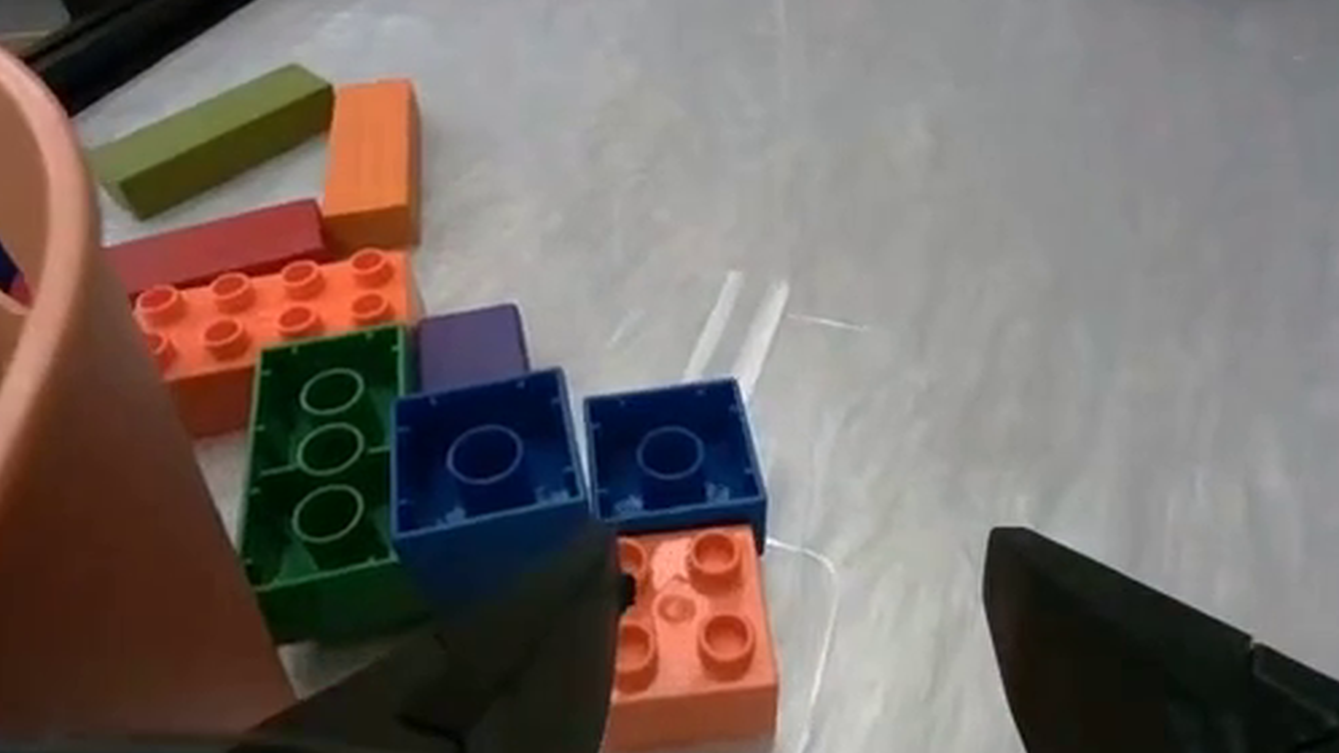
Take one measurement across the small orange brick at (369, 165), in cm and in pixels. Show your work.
Physical size ≈ 2.6 cm
Opposite edges: (329, 165), (418, 165)
Size in pixels = 418 - 329 = 89 px
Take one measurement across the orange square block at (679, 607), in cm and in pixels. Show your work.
Physical size ≈ 3.6 cm
Opposite edges: (672, 534), (693, 743)
Size in pixels = sqrt((693 - 672)^2 + (743 - 534)^2) = 210 px
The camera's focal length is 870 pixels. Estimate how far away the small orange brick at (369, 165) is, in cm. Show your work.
Depth = focal length * physical size / size in pixels = 870 * 2.6 / 89 = 25.4 cm
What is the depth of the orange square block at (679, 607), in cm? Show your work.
Depth = focal length * physical size / size in pixels = 870 * 3.6 / 210 = 14.9 cm
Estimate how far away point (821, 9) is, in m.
0.341
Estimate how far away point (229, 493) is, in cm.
19.2
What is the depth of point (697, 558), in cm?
15.3
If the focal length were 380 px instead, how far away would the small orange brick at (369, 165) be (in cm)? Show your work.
Depth = focal length * physical size / size in pixels = 380 * 2.6 / 89 = 11.1 cm
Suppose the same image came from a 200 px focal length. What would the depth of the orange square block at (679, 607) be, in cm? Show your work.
Depth = focal length * physical size / size in pixels = 200 * 3.6 / 210 = 3.4 cm
